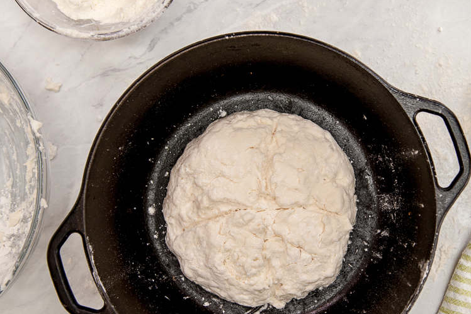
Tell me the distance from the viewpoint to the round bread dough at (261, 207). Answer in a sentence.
The round bread dough at (261, 207) sits 60.5 centimetres from the camera.

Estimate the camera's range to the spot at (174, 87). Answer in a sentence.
Seen from the camera, the spot at (174, 87) lies at a depth of 62.1 centimetres.

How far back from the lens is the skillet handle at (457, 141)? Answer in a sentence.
From the lens, the skillet handle at (457, 141) is about 59.2 centimetres away.

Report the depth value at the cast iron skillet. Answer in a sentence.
The picture puts the cast iron skillet at a depth of 65.3 centimetres.

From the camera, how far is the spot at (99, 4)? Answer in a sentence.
The spot at (99, 4) appears at a camera distance of 63.9 centimetres.

